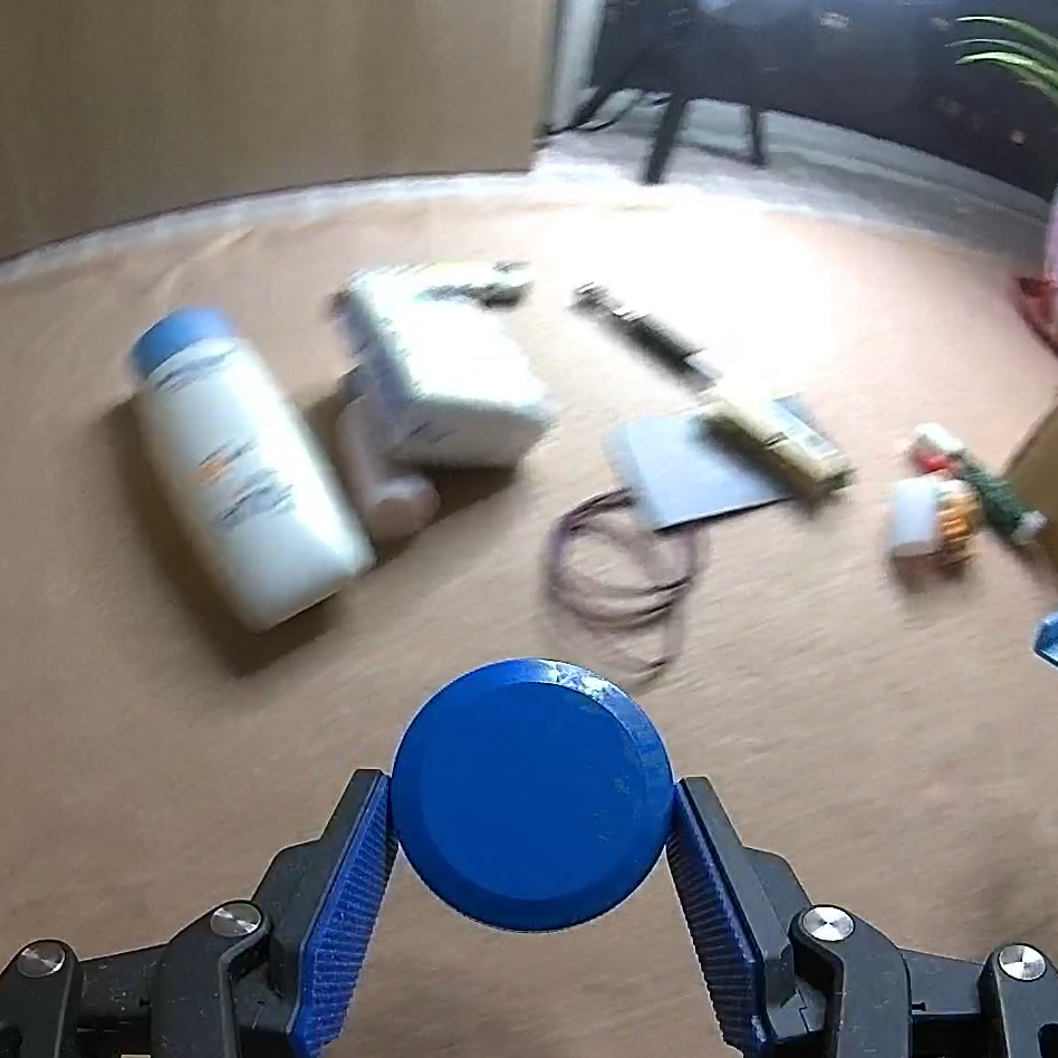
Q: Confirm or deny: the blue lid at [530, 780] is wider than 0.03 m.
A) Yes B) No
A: A)
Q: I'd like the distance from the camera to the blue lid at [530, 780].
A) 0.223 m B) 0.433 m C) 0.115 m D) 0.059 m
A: C)
